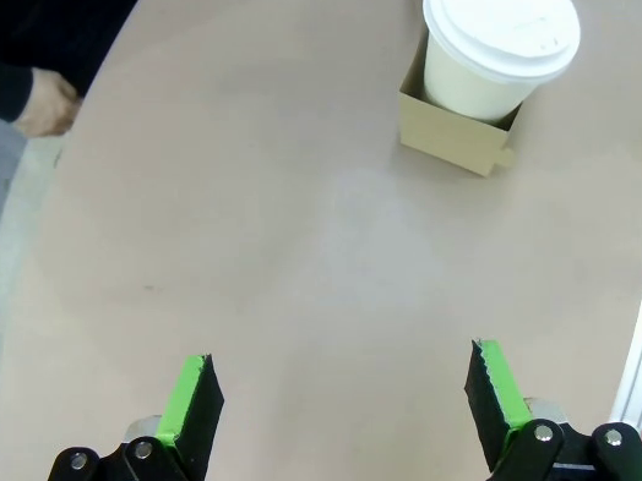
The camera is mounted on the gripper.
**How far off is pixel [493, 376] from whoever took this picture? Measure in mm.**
About 112 millimeters from the camera.

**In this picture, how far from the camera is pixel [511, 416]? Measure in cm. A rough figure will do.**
It's roughly 10 centimeters from the lens.

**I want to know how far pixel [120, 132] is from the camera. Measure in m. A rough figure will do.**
About 0.43 meters from the camera.

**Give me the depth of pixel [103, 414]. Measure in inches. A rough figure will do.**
About 15 inches from the camera.

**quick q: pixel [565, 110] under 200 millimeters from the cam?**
no

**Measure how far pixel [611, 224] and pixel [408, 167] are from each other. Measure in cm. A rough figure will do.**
My estimate is 20 centimeters.

